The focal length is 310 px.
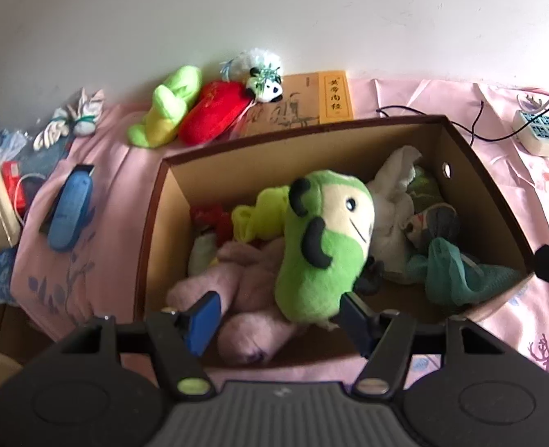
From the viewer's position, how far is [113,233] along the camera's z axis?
1.336 ft

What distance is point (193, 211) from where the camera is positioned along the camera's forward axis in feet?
1.199

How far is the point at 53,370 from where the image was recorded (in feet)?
0.181

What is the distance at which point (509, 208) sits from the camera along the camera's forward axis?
20.2cm

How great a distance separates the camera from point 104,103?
0.622 metres

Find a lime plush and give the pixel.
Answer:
[169,107]

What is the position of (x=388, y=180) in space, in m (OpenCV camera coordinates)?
(0.121, -0.046, 0.307)

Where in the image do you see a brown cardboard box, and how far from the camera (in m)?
(161, 213), 0.286 m

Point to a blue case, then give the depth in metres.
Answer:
(71,205), 0.433 metres

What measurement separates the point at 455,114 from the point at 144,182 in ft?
1.807

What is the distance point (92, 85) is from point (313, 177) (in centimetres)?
64.4

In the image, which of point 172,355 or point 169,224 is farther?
point 169,224

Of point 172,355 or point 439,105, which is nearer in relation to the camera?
point 172,355

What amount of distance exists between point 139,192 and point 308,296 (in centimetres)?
36.6

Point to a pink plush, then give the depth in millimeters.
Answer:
(242,279), 240 millimeters

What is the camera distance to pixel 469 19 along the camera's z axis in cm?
39.0

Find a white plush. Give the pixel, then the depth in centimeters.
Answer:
(394, 193), 31.2 centimeters

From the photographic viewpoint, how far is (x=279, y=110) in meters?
0.492

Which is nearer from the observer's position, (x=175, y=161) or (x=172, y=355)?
(x=172, y=355)

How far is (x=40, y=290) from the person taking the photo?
1.287 feet

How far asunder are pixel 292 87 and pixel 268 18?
14.3 cm

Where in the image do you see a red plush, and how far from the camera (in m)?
[214,115], 0.470 m

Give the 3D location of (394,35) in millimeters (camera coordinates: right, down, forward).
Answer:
(222, -352, 459)
